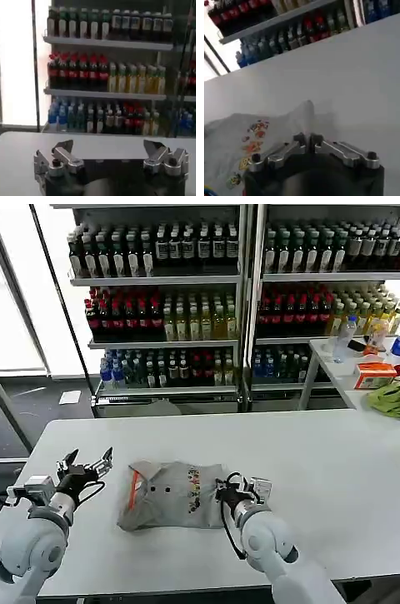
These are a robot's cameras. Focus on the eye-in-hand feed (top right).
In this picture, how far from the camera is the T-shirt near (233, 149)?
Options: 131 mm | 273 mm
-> 273 mm
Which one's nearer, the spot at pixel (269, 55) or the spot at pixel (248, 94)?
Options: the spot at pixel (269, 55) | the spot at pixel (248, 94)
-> the spot at pixel (248, 94)
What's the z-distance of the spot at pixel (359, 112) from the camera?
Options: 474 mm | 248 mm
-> 248 mm
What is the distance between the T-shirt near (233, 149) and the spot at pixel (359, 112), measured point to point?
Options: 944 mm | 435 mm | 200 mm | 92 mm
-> 200 mm
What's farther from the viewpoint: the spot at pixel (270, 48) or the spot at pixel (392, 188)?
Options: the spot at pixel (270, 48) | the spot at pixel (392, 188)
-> the spot at pixel (270, 48)
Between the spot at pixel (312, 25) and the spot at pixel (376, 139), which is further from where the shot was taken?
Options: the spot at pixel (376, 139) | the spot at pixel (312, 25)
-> the spot at pixel (312, 25)
